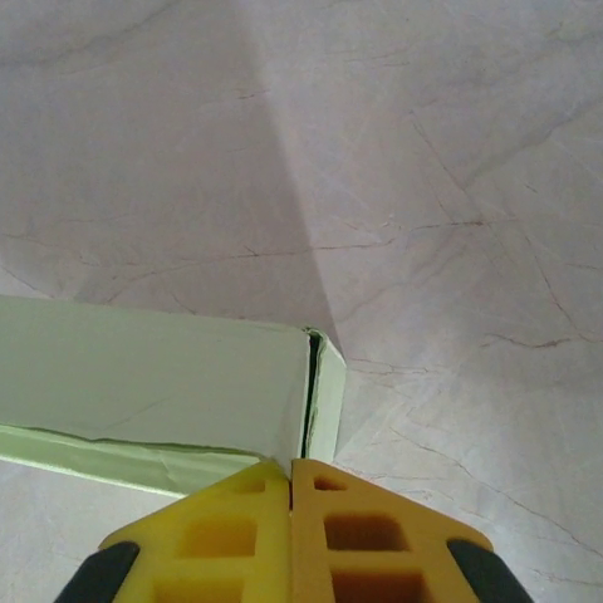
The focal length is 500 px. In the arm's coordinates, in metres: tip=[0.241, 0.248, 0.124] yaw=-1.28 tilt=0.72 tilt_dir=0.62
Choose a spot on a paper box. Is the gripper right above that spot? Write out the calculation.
Paper box: at (156, 401)
Where the gripper would land: (367, 446)
Offset right in the image ≈ -0.026 m
Offset up in the image ≈ 0.016 m
Image right, in the arm's axes = (cos(yaw), sin(yaw)) = (cos(-1.28), sin(-1.28)) = (0.287, -0.958)
Image up, in the arm's axes = (-sin(yaw), cos(yaw)) = (0.958, 0.287)
Move = offset right × image right + offset up × image up = -0.026 × (0.287, -0.958) + 0.016 × (0.958, 0.287) = (0.008, 0.029) m
Goal = tip + move = (0.241, 0.248) + (0.008, 0.029) = (0.249, 0.277) m
Distance to move = √(0.008² + 0.029²) = 0.030 m
Lined up (within 0.02 m)? 0.030 ≥ 0.02, so no
